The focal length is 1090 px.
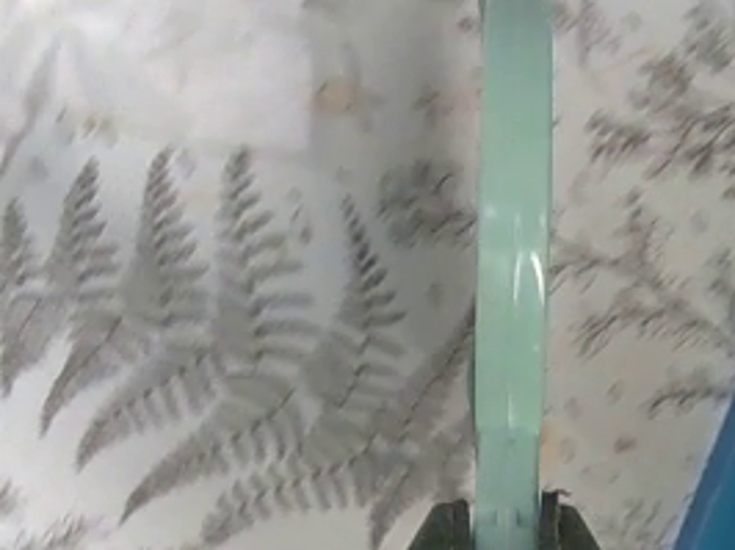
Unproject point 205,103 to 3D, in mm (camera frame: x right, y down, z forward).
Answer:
(-39, -42, 285)

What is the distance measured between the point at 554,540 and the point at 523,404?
0.076 ft

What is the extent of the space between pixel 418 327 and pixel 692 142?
9.3cm

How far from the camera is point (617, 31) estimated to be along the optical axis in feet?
0.972

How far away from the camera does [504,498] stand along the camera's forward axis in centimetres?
12.8

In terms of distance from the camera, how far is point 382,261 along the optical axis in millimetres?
294

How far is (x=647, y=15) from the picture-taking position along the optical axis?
29.7 centimetres

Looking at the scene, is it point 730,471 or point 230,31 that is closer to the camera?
point 230,31

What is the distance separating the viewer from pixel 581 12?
295mm

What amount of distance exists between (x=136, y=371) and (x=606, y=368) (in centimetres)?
12.8

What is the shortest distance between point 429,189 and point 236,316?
0.199 feet

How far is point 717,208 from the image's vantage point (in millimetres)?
304

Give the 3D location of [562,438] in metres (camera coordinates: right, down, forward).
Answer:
(0.056, 0.047, 0.304)

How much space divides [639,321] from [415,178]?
0.076 metres

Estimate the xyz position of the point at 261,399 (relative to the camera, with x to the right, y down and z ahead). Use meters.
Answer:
(-0.028, 0.033, 0.293)

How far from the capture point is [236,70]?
0.935 feet

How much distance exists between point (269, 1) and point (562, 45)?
3.03 inches

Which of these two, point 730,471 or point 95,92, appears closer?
point 95,92

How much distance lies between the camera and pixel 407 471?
30.0cm

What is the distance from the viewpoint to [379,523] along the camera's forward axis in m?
0.300
